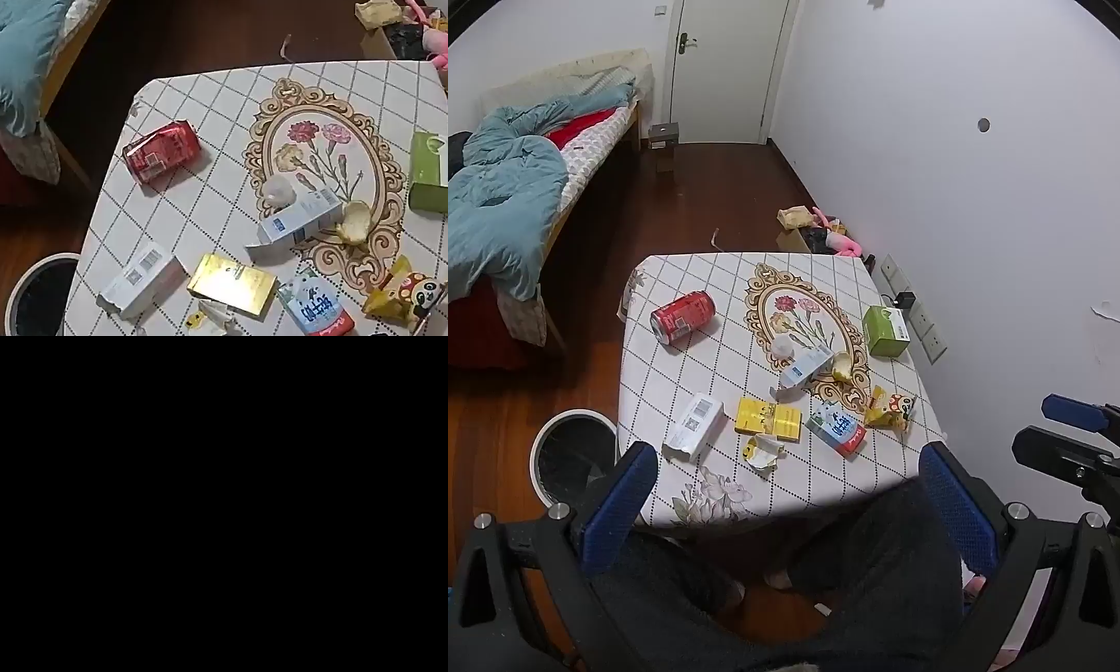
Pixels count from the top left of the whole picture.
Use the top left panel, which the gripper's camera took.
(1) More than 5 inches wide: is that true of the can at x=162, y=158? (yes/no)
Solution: no
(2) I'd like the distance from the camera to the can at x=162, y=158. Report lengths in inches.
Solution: 23.9 inches
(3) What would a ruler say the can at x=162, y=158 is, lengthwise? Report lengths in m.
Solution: 0.110 metres
